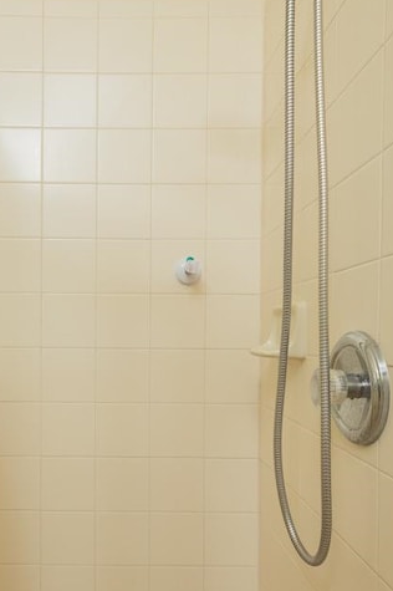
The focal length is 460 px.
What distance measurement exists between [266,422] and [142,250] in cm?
54

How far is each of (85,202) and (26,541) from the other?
0.90m

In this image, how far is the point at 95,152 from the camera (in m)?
1.19

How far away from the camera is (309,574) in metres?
0.83

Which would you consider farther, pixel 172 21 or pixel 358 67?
pixel 172 21

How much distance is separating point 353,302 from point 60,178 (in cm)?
81

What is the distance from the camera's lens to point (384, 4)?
0.67m

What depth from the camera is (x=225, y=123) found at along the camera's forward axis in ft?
4.12

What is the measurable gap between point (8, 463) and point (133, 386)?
1.26 ft

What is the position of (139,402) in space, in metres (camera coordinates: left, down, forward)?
(0.15, 0.29, 1.16)

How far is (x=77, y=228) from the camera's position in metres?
1.17

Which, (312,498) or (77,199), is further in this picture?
(77,199)

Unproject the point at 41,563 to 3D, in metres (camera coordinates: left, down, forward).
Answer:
(0.40, 0.70, 1.08)

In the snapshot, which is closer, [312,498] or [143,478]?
[312,498]

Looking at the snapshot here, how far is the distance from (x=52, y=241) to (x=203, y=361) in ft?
1.64

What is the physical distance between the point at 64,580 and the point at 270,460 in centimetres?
62

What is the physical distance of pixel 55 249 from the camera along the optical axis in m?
1.16

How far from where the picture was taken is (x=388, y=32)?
66 centimetres

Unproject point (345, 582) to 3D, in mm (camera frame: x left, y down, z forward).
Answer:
(-223, 442, 696)

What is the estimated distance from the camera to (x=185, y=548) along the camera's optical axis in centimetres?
115

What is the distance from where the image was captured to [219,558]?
3.80ft
